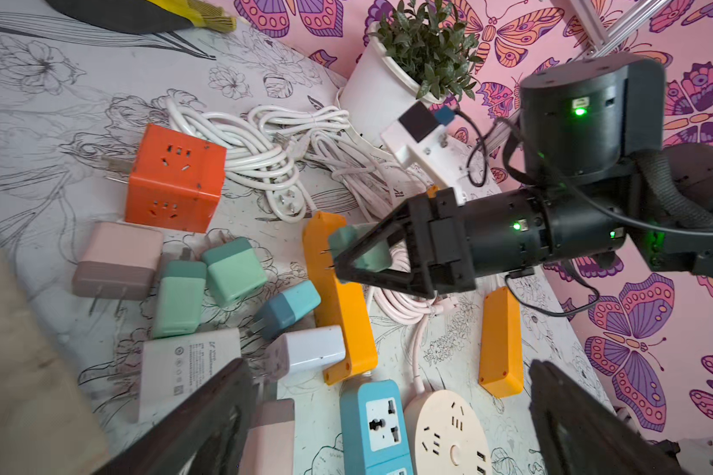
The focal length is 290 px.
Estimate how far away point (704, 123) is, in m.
0.61
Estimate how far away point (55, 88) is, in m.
0.26
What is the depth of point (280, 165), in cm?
34.0
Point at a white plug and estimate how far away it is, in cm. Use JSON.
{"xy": [311, 349], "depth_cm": 23.1}
